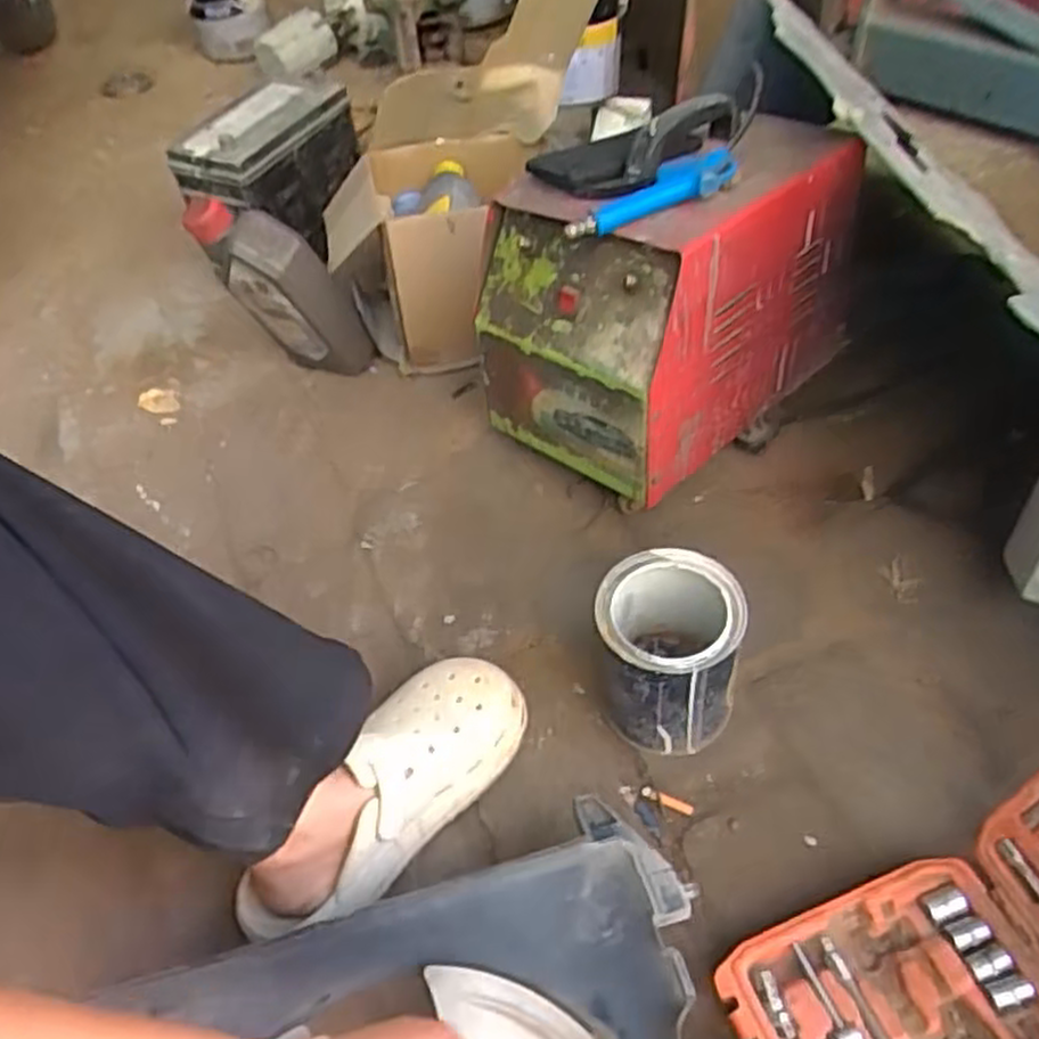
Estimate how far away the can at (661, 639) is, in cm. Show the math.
Edges: (670, 547), (670, 755)
True size: about 16.1 cm
Size in the image = 755 - 547 = 208 px
Focal length: about 870 px
Depth = focal length * true size / size in the image = 870 * 16.1 / 208 = 67.3 cm
